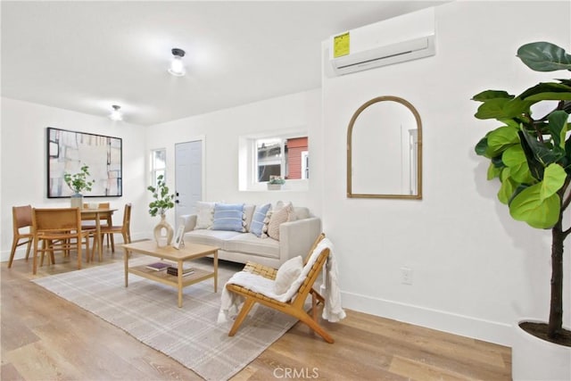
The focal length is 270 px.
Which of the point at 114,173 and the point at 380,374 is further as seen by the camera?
the point at 114,173

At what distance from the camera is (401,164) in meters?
2.22

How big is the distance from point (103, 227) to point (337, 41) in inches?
180

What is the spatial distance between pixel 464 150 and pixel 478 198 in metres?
0.36

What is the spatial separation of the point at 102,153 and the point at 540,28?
20.6 ft

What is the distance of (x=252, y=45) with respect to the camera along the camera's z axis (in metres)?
2.68

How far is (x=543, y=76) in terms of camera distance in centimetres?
176

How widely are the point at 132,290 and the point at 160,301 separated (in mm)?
494

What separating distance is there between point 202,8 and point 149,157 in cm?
467

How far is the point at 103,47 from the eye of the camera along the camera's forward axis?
2.71 meters

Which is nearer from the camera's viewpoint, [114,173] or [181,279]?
[181,279]

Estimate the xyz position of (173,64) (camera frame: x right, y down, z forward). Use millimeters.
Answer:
(-1156, -1298, 2777)

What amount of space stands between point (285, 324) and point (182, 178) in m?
4.25

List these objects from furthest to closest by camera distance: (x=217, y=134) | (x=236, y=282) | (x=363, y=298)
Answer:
1. (x=217, y=134)
2. (x=363, y=298)
3. (x=236, y=282)

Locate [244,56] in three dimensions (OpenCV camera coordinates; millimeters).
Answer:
(-438, -1445, 2906)

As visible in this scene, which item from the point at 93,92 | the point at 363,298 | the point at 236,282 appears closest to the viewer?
the point at 236,282

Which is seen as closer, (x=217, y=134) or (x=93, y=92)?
(x=93, y=92)

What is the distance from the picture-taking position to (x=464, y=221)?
1975 mm

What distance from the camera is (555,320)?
4.42 ft

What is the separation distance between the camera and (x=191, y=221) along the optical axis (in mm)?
4336

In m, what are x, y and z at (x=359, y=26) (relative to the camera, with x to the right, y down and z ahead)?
(0.66, -1.46, 2.39)

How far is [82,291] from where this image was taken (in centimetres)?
282

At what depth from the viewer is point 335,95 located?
2.52m
